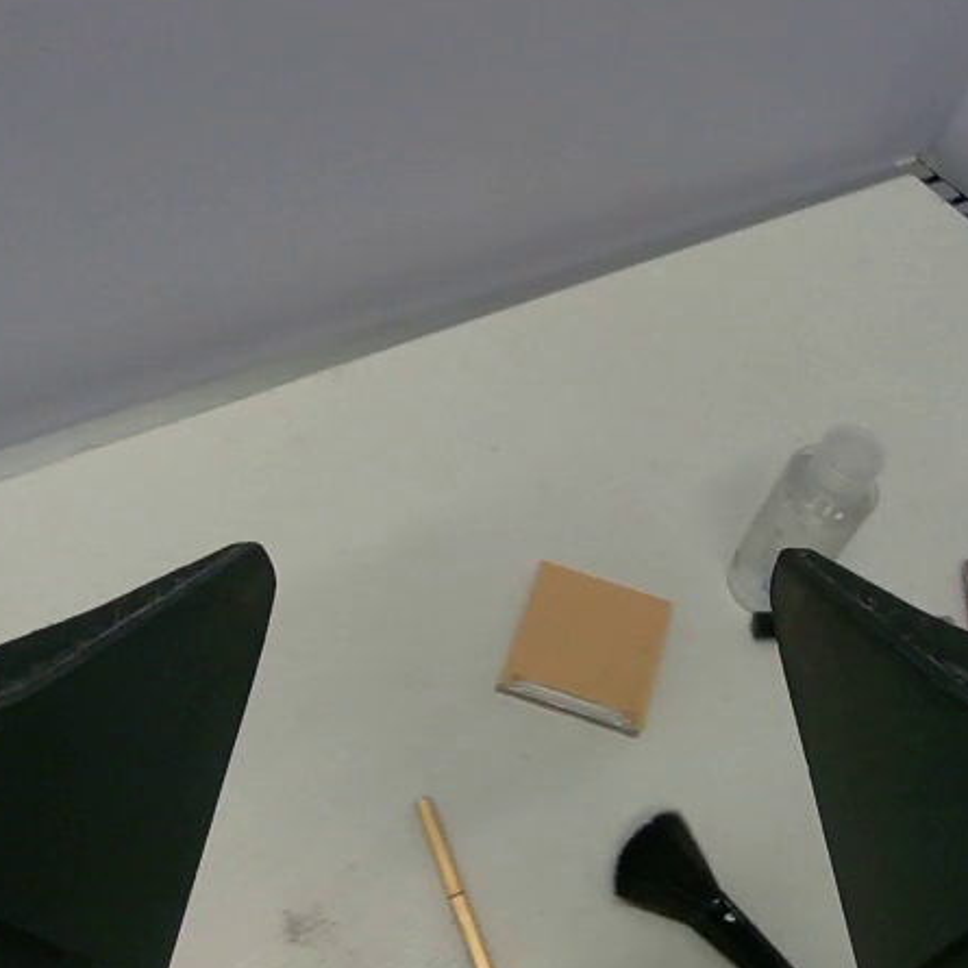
Operator: What's the 3D distance the tan square compact seen at (586,647) to the wooden stick seen at (460,910)? No need to be exact.
Robot: 12 centimetres
Operator: Planning a pinch grasp: is the tan square compact narrower than the 2.8 centimetres finger gap?
Robot: Nope
Operator: Who's closer to the camera, the wooden stick or the tan square compact?
Robot: The wooden stick
